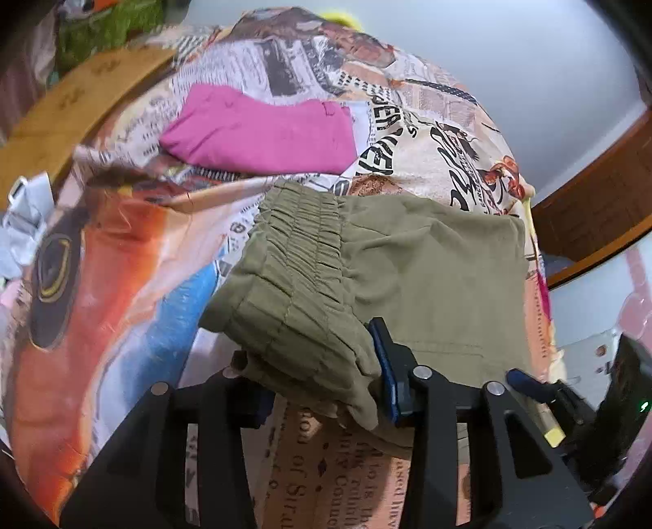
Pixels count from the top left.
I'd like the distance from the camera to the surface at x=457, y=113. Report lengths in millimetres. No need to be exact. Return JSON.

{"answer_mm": 455}

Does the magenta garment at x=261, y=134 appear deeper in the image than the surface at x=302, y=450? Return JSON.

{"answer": true}

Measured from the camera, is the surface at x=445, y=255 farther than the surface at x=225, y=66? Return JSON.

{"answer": false}

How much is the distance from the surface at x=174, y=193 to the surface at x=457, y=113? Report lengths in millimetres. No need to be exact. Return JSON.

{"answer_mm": 593}

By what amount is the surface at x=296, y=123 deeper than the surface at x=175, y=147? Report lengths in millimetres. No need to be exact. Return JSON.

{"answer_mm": 82}

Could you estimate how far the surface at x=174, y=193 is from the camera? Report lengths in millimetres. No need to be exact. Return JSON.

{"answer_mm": 207}

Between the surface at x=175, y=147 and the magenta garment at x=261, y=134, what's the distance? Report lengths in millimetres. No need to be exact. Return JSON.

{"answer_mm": 111}

